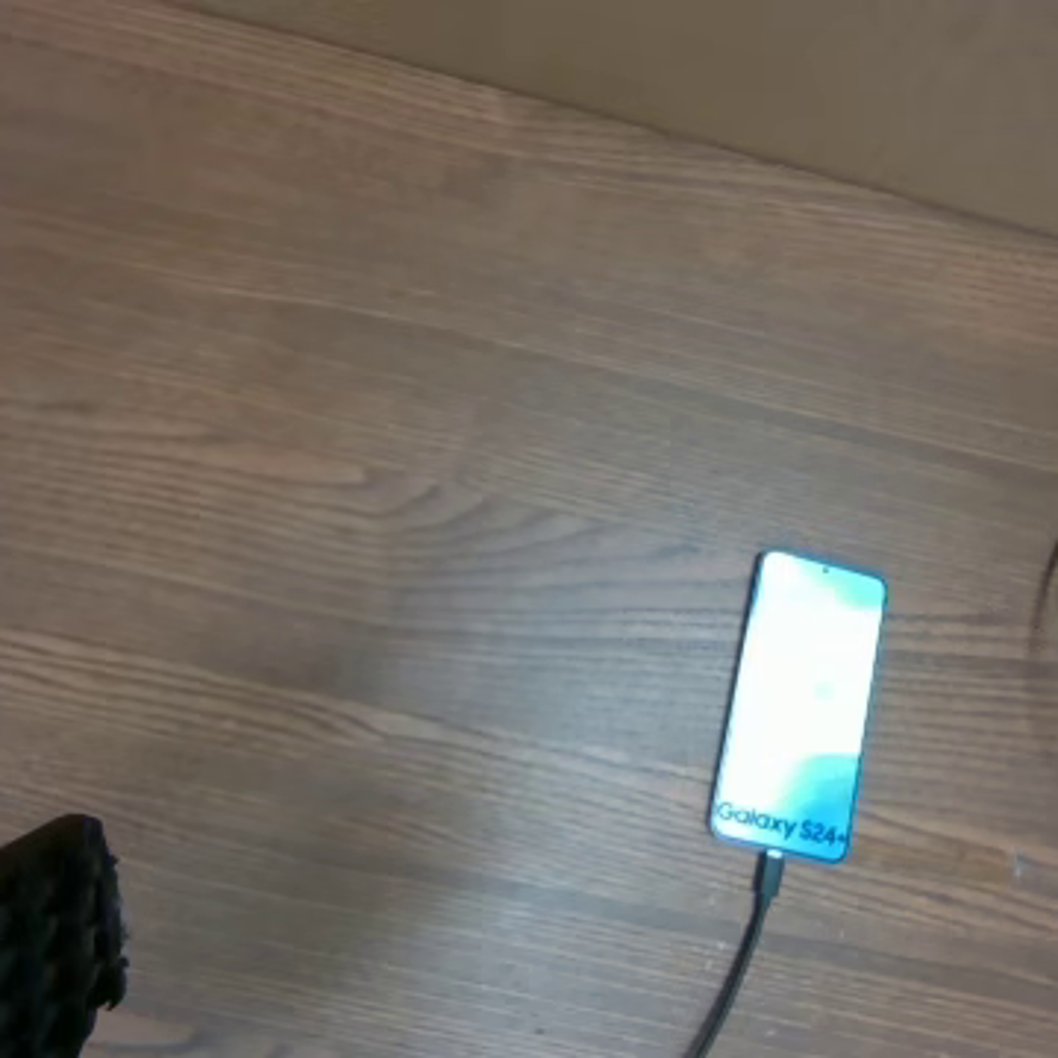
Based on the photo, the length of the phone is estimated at 15.5cm.
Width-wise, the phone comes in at 7.5cm.
